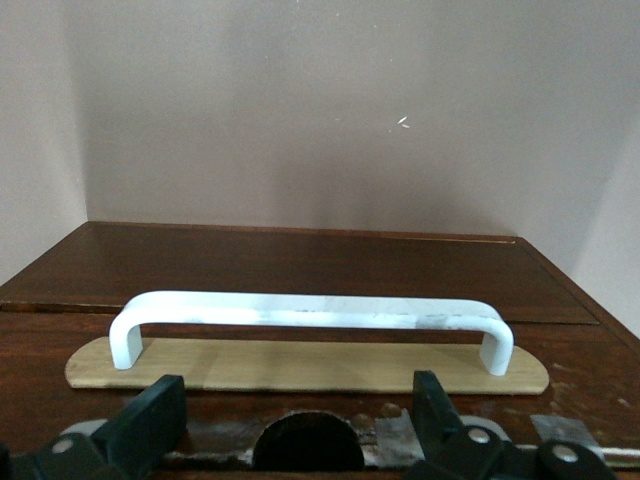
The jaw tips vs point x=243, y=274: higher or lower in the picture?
Lower
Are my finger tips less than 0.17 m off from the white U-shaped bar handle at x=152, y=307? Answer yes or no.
Yes
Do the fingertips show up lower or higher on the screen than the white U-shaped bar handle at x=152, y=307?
Lower
